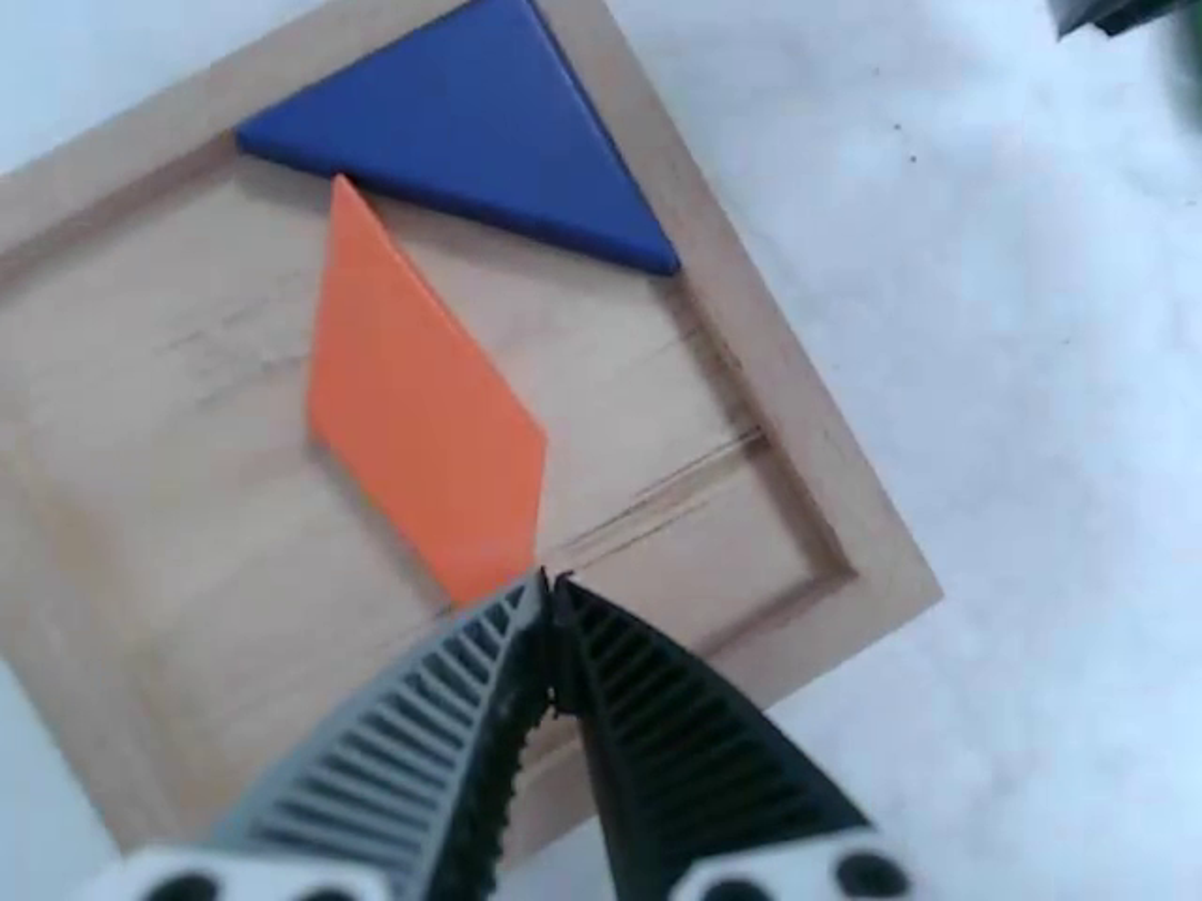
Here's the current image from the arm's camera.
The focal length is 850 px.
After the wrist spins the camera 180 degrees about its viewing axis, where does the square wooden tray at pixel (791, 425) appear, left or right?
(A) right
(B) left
B
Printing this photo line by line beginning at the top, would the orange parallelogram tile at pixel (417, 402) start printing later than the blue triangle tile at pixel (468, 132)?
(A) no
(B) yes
B
